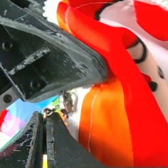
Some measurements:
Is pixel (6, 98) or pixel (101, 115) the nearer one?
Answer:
pixel (101, 115)
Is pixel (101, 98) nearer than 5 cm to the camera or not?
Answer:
No.
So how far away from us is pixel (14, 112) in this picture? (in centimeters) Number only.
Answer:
49
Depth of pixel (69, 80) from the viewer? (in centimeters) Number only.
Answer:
15
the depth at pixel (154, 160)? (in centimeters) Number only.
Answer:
11
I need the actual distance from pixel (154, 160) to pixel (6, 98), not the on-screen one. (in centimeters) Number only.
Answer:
11
